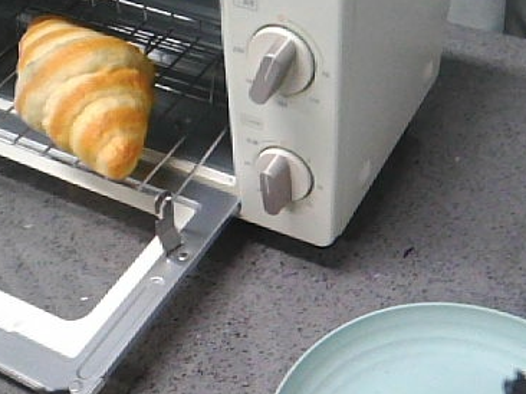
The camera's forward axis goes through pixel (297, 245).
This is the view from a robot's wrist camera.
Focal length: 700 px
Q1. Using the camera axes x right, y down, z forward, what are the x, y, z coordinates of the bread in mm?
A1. [-118, -86, 396]

